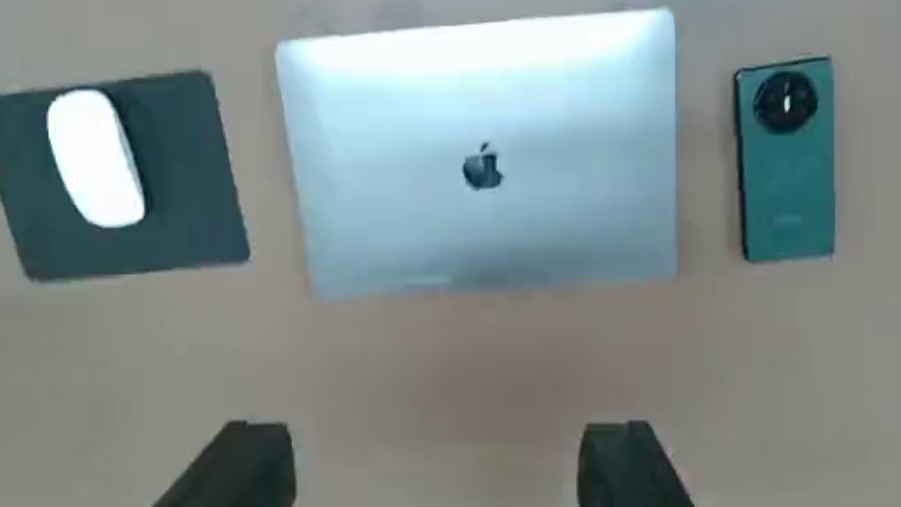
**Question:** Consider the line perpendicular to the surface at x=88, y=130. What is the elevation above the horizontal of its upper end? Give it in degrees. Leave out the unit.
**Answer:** 87

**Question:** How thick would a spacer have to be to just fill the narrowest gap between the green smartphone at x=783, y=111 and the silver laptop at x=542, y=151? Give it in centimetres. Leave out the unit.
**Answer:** 4.5

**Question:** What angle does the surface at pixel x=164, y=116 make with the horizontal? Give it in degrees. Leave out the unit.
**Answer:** 0

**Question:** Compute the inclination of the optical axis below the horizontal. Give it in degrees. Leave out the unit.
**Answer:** 71

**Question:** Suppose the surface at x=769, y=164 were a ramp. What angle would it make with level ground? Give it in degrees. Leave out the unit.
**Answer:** 1

